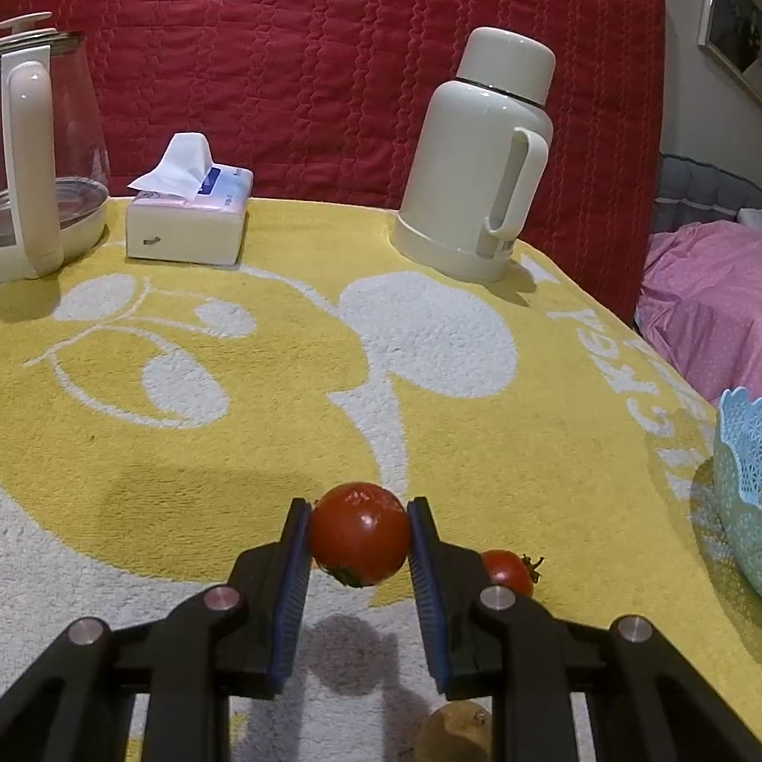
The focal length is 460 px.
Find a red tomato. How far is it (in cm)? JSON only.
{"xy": [357, 536], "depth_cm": 11.0}
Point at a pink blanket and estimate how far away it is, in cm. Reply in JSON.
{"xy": [732, 311], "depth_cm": 91.8}
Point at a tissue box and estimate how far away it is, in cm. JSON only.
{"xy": [163, 228], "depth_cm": 31.3}
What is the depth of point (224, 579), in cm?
15.7
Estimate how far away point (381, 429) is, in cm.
23.9
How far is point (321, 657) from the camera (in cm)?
14.1
